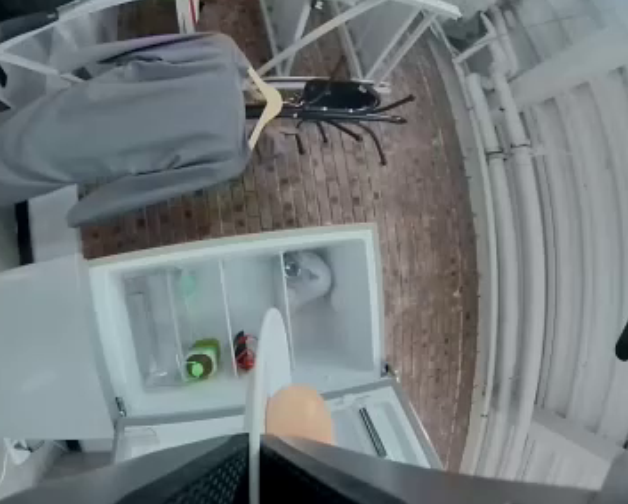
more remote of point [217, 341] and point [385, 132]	point [385, 132]
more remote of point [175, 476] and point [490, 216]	point [490, 216]
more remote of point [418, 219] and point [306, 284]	point [418, 219]
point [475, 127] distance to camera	147cm
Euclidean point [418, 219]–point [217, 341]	121cm
